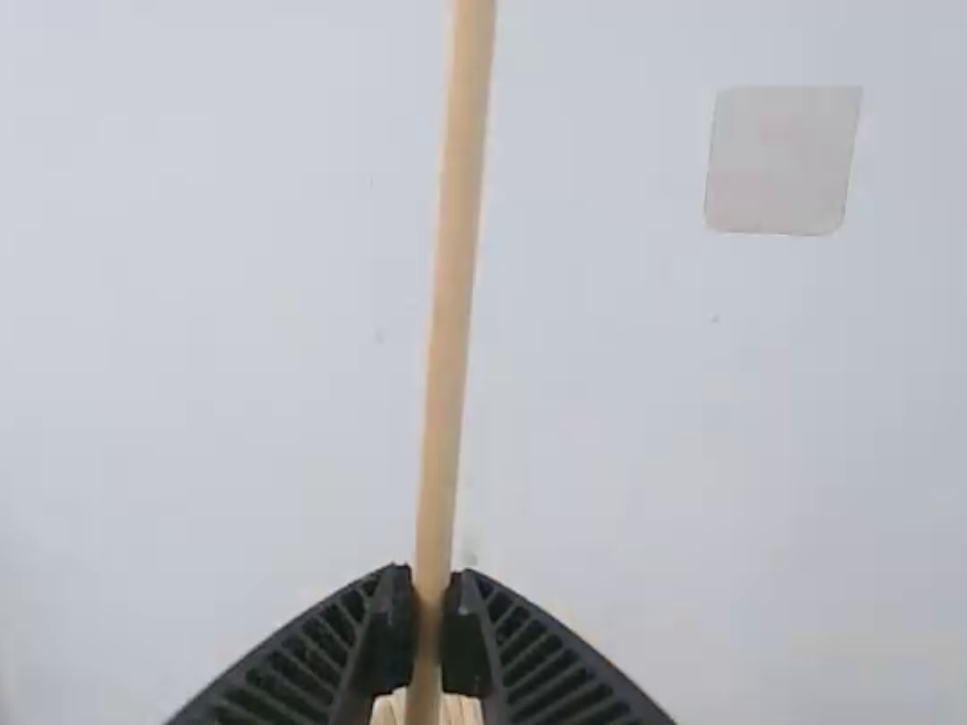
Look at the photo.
Estimate the pale square wall plate located at column 781, row 162's real width, not how big it looks in the image. Tell me briefly. Around 0.056 meters, I'd say.
